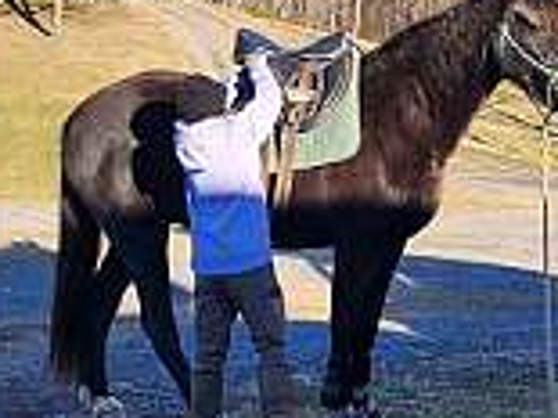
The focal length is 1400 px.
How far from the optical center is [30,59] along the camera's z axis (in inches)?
1494

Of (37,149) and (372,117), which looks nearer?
(372,117)

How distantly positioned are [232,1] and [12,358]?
73257mm

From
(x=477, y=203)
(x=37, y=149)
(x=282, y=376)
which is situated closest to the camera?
(x=282, y=376)

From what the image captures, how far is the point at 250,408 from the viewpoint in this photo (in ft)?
21.9

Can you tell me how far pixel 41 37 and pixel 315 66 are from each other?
121ft

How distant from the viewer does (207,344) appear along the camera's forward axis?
18.1 feet

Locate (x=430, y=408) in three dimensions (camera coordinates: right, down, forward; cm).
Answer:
(71, 93, 651)

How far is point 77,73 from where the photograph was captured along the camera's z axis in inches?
1444

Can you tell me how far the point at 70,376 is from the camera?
670 cm

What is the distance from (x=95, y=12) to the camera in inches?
1898

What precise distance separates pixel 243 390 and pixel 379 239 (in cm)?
157

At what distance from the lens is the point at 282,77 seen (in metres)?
5.88

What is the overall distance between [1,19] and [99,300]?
126ft

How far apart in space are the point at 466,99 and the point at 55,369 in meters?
2.32

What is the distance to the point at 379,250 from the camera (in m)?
5.95

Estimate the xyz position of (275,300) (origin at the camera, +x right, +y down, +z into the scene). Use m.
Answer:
(-0.01, 0.36, 5.52)

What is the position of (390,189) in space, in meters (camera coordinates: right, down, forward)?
(0.48, -0.08, 5.91)

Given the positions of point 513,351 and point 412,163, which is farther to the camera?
point 513,351

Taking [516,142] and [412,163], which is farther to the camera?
[516,142]

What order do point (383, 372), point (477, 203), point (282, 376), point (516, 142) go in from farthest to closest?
point (516, 142) > point (477, 203) > point (383, 372) > point (282, 376)

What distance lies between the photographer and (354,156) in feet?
19.3

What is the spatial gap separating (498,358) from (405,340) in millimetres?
1025
